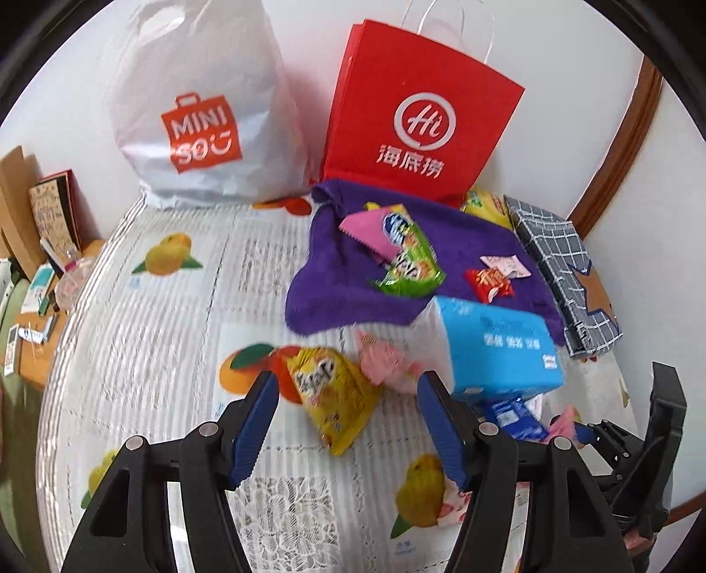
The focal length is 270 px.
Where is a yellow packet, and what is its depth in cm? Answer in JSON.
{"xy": [331, 392], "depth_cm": 17.1}
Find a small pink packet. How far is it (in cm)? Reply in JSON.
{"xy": [384, 362], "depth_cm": 18.9}
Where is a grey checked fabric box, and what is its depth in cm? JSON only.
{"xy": [565, 265], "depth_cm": 42.7}
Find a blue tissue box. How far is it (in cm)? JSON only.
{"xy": [494, 348], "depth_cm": 20.0}
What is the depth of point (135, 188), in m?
0.307
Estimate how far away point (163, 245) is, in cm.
25.4
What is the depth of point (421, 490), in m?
0.173
